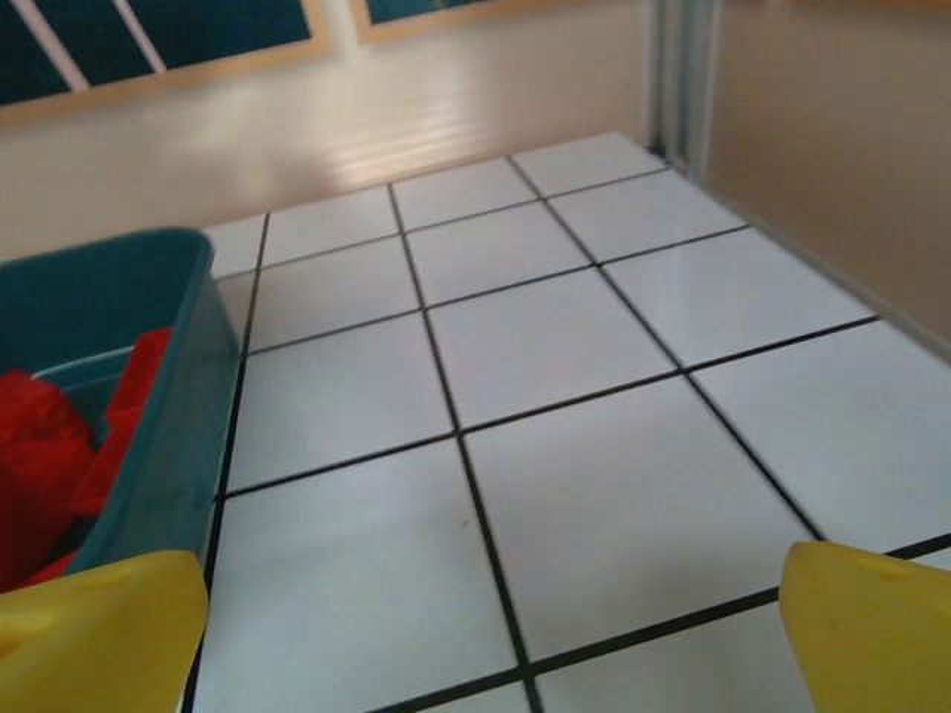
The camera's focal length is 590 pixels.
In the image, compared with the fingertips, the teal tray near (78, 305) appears higher.
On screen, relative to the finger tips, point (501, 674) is lower.
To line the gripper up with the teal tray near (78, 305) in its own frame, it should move 21.2 centimeters left and 3.7 centimeters down.
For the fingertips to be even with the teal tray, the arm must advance 21.9 centimeters.
